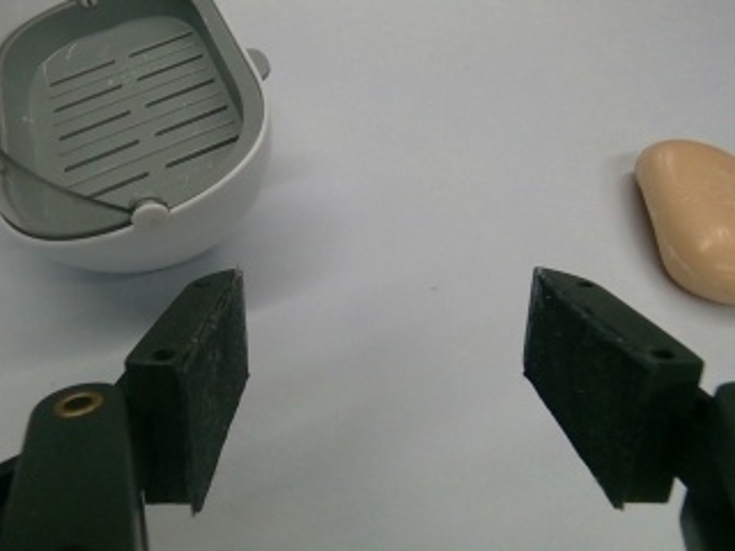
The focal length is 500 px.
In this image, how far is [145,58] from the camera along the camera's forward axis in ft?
0.606

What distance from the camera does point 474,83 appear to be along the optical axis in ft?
0.937

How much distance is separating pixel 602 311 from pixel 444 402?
8.7cm

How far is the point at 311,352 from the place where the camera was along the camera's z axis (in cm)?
16.5

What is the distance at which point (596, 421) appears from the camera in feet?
0.268

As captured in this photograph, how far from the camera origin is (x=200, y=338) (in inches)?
2.94

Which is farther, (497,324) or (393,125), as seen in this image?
(393,125)

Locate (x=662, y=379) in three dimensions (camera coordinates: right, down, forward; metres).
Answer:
(0.040, 0.014, 0.070)

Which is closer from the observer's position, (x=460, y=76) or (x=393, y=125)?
(x=393, y=125)

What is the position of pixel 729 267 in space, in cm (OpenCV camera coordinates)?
(14.1, -0.3, 20.3)

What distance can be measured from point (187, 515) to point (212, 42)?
15.1 centimetres

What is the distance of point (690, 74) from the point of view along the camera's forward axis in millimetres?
340

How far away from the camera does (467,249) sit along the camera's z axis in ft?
0.681

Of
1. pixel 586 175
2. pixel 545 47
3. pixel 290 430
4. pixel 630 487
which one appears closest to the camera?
pixel 630 487

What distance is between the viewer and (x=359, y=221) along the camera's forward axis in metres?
0.205

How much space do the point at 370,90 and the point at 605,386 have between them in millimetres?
220

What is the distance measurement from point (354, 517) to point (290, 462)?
0.023 meters

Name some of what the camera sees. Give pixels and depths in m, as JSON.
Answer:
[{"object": "dish", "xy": [113, 138], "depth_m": 0.165}, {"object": "soap", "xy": [715, 221], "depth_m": 0.212}]
